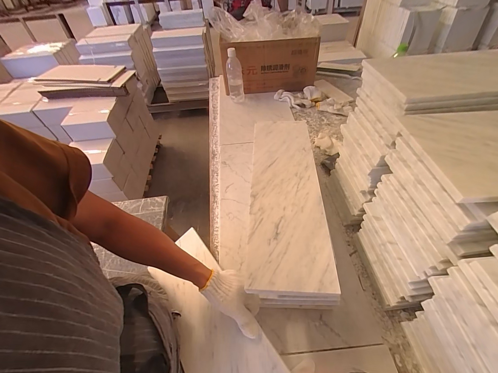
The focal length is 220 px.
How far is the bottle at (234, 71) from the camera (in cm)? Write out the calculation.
Opposite edges: (231, 47), (237, 102)
True span ≈ 23.4 cm
Span in the image = √((237 − 231)² + (102 − 47)²) = 55 px
Depth = focal length × true span ÷ span in the image = 220 × 23.4 ÷ 55 = 93.6 cm
